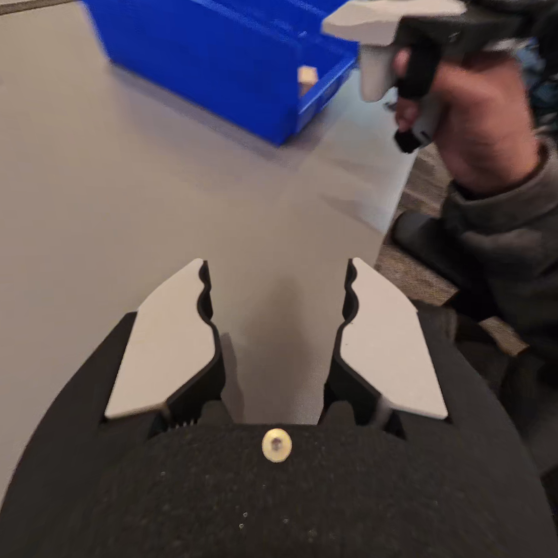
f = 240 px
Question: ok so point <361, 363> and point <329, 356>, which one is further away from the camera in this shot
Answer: point <329, 356>

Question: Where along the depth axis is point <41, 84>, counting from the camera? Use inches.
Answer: 10.8 inches

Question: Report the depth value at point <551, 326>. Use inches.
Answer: 9.9 inches

